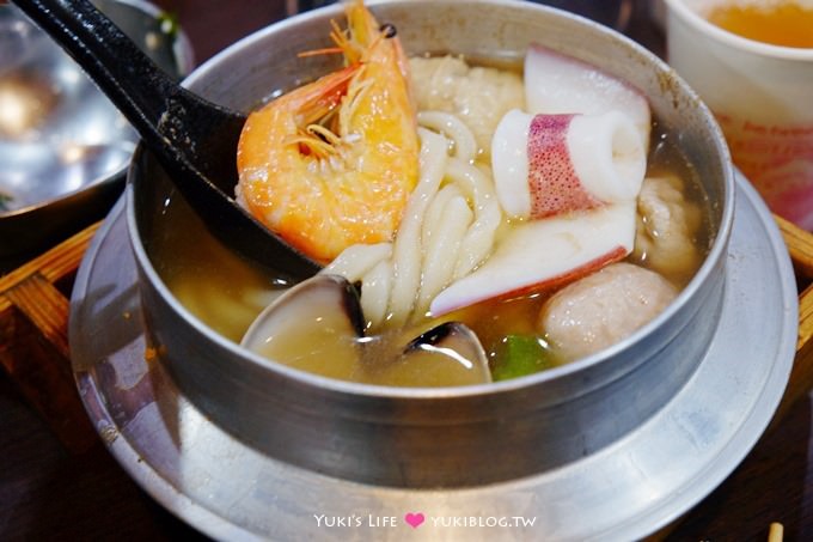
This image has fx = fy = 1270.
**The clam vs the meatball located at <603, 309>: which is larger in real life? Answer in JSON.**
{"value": "clam"}

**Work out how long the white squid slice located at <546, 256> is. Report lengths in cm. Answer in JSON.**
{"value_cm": 5.6}

